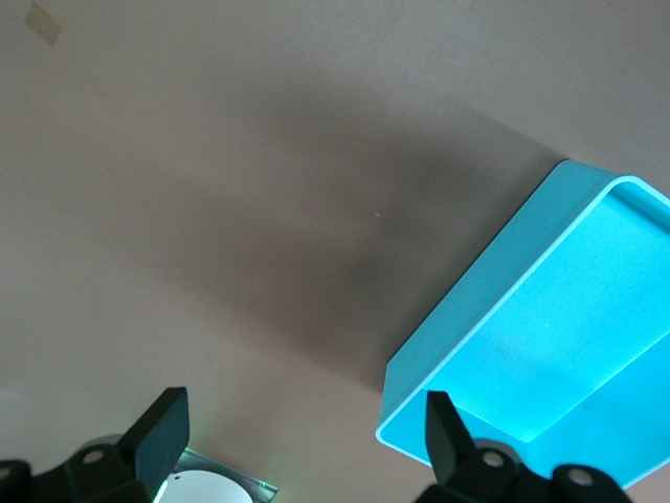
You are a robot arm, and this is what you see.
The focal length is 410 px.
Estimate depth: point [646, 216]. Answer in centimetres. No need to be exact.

It's 38 centimetres away.

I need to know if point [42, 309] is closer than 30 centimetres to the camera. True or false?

False

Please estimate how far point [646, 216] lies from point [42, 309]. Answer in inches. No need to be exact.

Approximately 27 inches.

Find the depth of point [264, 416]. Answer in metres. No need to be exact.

Roughly 0.56 metres from the viewpoint.

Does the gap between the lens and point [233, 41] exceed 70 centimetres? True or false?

False

